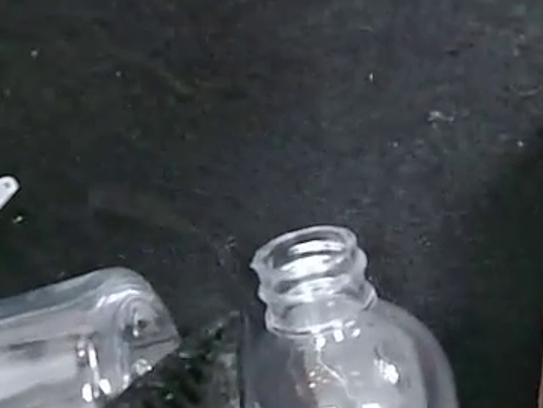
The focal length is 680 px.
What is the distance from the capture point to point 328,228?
136mm

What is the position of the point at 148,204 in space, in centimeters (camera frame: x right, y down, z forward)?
(-2.4, 0.0, 13.9)

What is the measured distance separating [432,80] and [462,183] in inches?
0.84

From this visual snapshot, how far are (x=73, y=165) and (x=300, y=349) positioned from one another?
0.188 feet

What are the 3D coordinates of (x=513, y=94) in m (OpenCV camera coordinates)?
(0.047, -0.021, 0.131)

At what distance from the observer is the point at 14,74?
131mm

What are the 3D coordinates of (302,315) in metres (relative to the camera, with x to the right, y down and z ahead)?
(0.005, 0.020, 0.120)

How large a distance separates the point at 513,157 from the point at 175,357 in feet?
0.248

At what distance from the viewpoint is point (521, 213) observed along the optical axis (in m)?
0.137

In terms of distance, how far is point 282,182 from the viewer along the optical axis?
0.137 metres

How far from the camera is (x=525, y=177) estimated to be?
0.135 meters

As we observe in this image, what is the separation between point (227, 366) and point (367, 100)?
56 mm

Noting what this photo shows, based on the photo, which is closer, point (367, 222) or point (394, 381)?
point (394, 381)

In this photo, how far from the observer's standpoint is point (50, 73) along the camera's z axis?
5.15 inches

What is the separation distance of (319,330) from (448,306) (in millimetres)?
39

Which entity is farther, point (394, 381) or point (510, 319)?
point (510, 319)

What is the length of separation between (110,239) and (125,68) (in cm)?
3.4

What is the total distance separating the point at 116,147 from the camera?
0.135m

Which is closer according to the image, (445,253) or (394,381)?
(394,381)

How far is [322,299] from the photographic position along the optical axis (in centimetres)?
12.0

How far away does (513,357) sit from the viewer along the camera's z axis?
0.148 m
